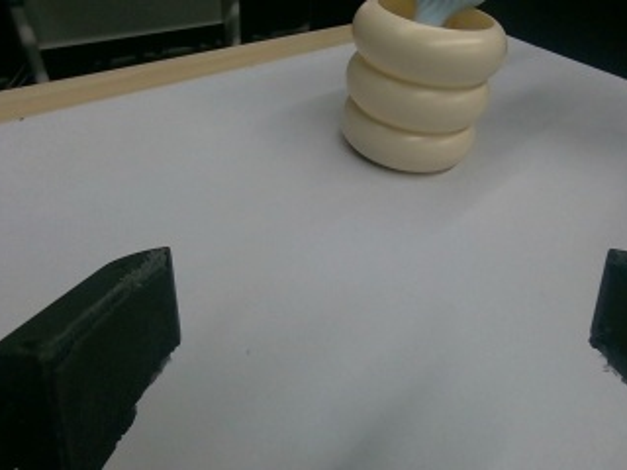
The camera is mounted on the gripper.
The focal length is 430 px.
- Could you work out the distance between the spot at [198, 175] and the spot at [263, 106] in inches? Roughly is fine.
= 4
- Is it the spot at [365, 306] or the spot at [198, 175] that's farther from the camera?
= spot at [198, 175]
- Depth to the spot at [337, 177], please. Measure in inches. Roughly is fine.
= 12
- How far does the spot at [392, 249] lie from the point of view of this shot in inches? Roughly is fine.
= 10
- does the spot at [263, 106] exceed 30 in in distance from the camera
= No.
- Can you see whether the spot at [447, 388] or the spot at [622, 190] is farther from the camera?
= spot at [622, 190]
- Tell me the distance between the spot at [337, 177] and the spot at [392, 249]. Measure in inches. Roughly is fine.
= 3
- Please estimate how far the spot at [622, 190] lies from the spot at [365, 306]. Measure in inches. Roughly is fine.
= 10
